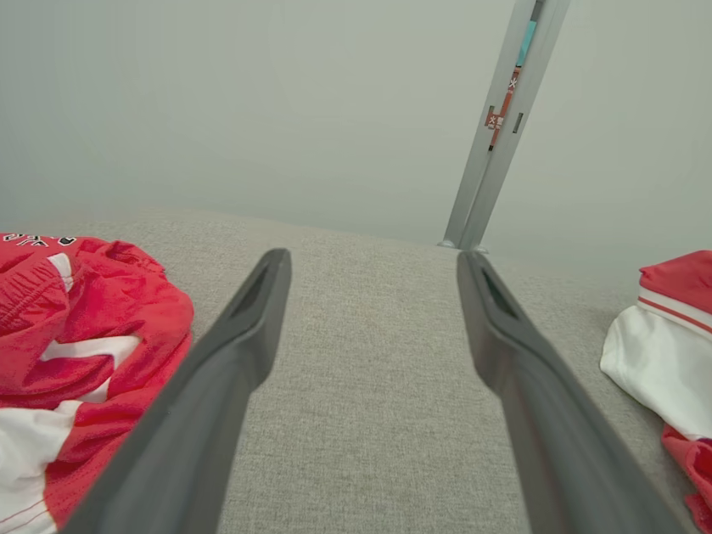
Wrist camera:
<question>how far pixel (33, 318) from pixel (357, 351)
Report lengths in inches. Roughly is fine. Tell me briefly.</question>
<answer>Close to 8 in.</answer>
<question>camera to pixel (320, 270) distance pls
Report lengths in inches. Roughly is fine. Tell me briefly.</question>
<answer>The depth is 15 in.</answer>
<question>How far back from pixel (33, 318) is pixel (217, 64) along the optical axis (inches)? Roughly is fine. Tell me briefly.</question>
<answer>The gap is 17 in.</answer>
